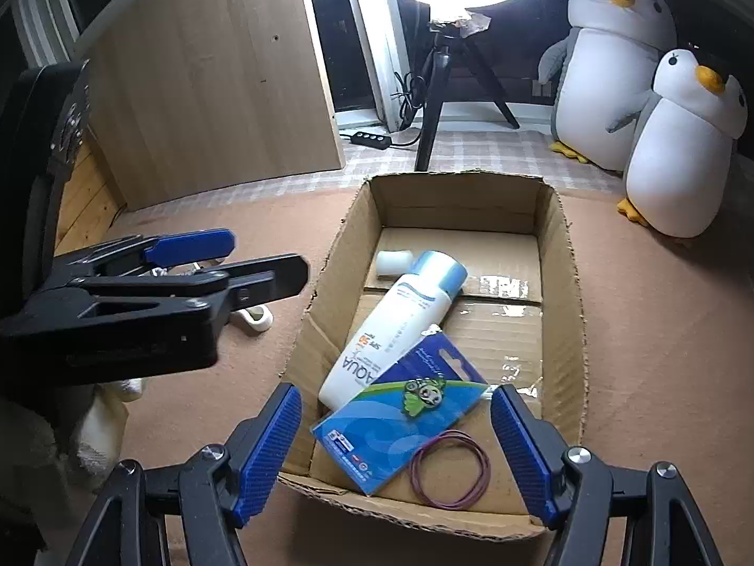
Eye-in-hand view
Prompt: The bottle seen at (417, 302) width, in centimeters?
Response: 3.9 centimeters.

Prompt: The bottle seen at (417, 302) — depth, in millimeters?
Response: 236 millimeters.

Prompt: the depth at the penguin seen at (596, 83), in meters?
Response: 0.262 meters.

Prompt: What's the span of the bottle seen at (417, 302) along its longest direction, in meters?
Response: 0.145 meters.

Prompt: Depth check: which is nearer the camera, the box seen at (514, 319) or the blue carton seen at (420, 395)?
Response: The blue carton.

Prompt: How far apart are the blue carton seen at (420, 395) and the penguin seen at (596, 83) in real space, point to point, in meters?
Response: 0.392 meters.

